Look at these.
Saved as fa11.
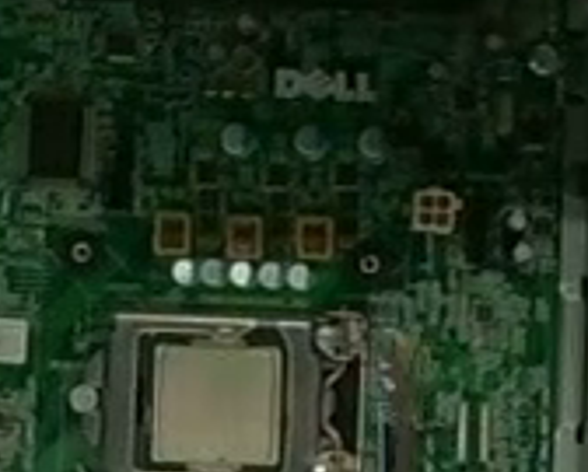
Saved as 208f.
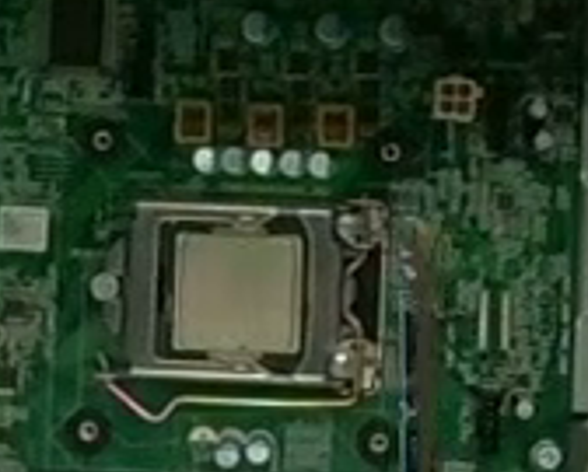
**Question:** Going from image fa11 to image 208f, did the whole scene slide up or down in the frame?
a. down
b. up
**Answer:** b. up

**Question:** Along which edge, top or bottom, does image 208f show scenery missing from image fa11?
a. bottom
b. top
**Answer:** a. bottom

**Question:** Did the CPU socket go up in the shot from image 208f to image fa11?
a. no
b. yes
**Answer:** a. no

